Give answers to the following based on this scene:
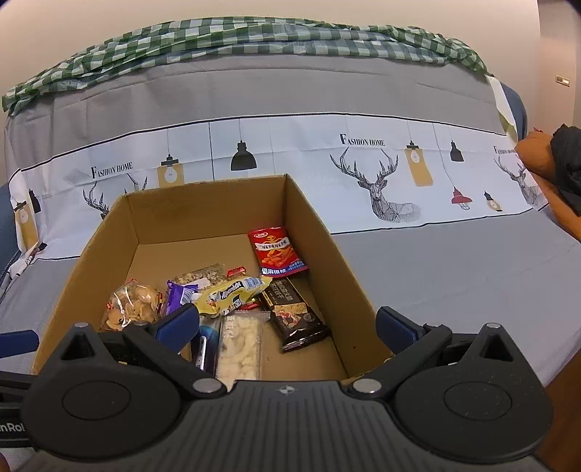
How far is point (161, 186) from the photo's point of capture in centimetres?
56.6

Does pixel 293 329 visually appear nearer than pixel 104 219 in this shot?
Yes

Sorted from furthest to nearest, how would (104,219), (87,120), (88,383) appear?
(87,120)
(104,219)
(88,383)

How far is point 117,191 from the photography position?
0.547 metres

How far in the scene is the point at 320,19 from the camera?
0.626 meters

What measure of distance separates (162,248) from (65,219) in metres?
0.362

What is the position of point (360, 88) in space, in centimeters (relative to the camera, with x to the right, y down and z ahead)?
(19.3, -41.3, 61.5)

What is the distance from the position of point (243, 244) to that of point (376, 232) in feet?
0.877

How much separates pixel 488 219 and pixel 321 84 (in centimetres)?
56.5

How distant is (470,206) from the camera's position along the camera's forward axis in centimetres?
61.0

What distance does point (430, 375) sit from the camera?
0.182 ft

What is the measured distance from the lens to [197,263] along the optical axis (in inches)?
16.12

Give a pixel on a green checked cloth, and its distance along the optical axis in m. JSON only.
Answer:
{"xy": [254, 40], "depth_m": 0.518}

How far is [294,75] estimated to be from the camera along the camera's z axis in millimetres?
576

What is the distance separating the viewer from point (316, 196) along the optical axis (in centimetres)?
60.2

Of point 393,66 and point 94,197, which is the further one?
point 393,66

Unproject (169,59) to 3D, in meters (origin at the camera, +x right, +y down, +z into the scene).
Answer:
(-0.277, -0.435, 0.484)

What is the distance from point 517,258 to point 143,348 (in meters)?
0.667

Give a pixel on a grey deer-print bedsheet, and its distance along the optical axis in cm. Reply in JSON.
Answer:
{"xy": [435, 283], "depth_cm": 40.3}
